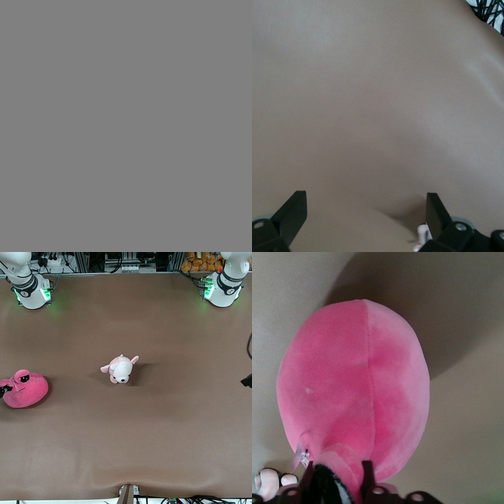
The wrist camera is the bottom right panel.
Sideways adjustment for the pink toy at pixel <354, 383>, in centimeters? Around 1.0 cm right.
How far is the pink toy at pixel <354, 383> from where the picture was taken, in centimeters? Maybe 14.5 cm.
